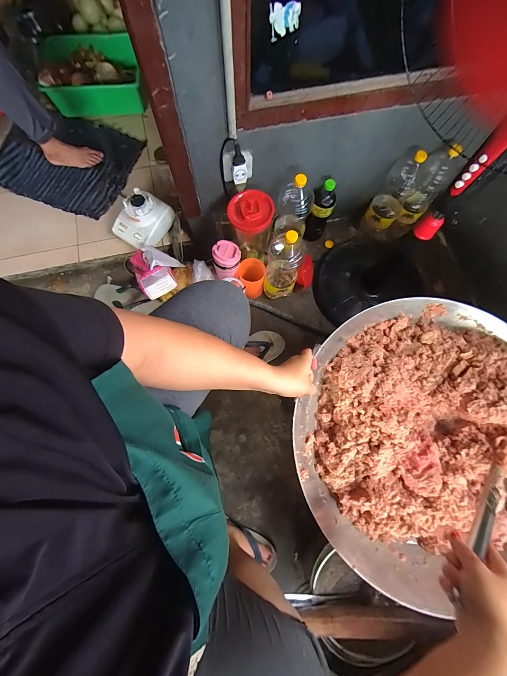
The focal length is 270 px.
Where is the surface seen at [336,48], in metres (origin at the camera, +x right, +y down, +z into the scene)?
(0.172, -0.602, 0.554)

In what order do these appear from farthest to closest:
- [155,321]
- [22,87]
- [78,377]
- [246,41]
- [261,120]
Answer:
[22,87]
[261,120]
[246,41]
[155,321]
[78,377]

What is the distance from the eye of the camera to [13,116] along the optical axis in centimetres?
78.9

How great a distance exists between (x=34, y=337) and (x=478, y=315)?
0.791m

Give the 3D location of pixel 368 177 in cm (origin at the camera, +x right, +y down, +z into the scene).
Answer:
(36.2, -50.6, 84.2)

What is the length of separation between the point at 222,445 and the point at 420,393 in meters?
0.553

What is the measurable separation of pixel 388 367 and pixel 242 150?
0.612 meters

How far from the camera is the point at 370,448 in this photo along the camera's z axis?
1.835 ft

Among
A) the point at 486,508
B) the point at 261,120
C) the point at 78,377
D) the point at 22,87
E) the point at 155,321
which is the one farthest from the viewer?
the point at 22,87

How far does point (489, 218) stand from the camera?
83.5 cm

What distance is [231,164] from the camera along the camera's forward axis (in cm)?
67.7

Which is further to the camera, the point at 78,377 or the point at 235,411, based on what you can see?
the point at 235,411

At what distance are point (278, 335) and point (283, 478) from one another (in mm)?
436

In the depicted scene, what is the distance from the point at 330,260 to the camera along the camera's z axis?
0.942 metres

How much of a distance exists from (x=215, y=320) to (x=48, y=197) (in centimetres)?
97.2

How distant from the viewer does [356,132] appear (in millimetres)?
690

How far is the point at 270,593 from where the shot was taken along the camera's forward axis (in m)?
0.487

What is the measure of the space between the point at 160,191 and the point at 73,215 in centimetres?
31.7

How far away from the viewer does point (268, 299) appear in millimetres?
938

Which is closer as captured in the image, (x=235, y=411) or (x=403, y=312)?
(x=403, y=312)

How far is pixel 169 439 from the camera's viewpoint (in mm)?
283

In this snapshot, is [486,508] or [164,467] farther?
[486,508]

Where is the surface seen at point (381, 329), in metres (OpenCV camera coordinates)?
(0.308, -0.020, 0.638)
